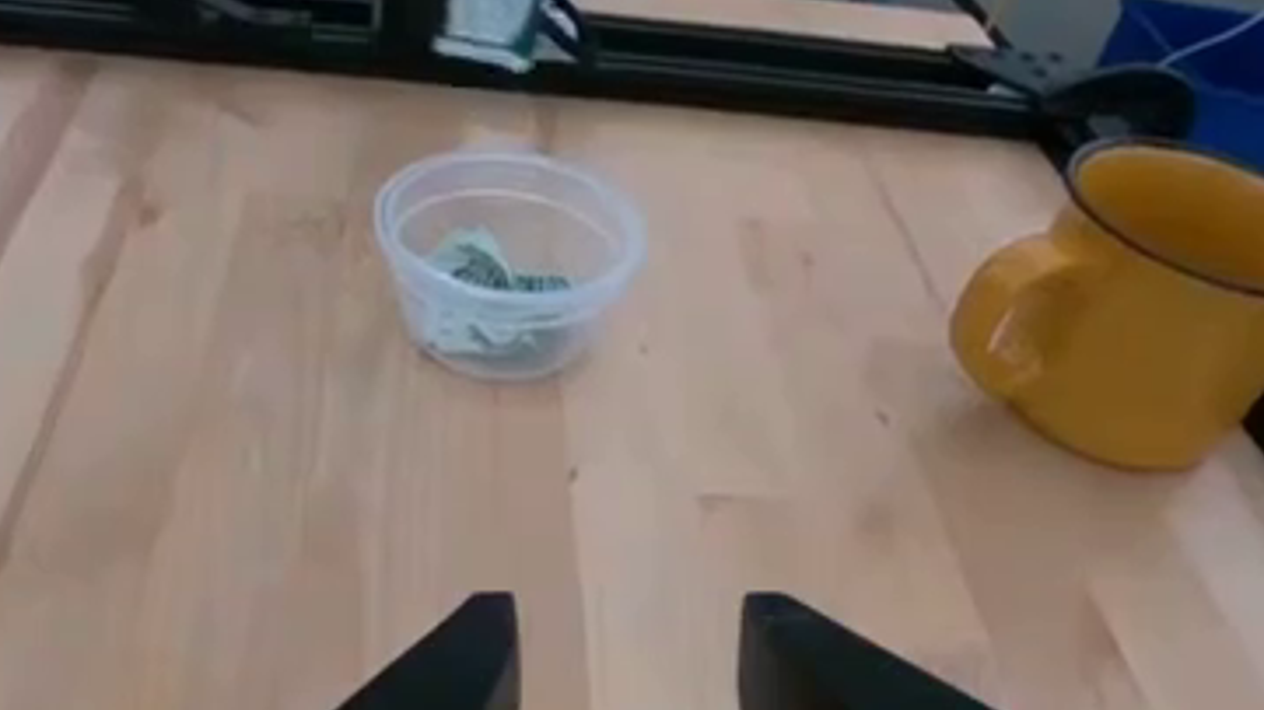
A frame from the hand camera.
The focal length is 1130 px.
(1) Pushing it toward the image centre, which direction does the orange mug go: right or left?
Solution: left
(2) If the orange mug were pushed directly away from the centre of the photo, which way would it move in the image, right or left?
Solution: right
